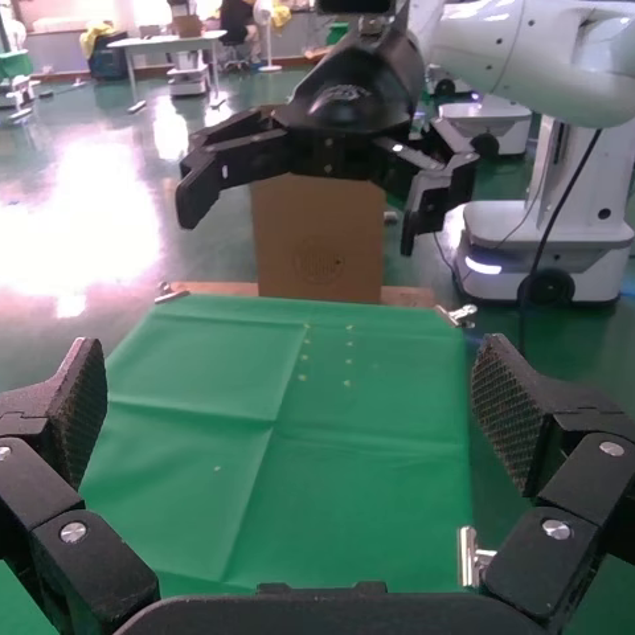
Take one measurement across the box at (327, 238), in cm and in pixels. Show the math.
Actual size ≈ 36.1 cm
Endpoints: (254, 234), (383, 242)
Size in the image = √((383 - 254)² + (242 - 234)²) = 129 px
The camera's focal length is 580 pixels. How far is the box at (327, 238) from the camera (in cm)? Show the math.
Depth = focal length · actual size / size in the image = 580 · 36.1 / 129 = 162.3 cm
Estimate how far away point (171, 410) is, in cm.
84.0
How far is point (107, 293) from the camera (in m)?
2.314
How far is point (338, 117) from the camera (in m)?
0.293
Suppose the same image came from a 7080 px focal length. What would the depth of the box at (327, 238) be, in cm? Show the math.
Depth = focal length · actual size / size in the image = 7080 · 36.1 / 129 = 1981.3 cm
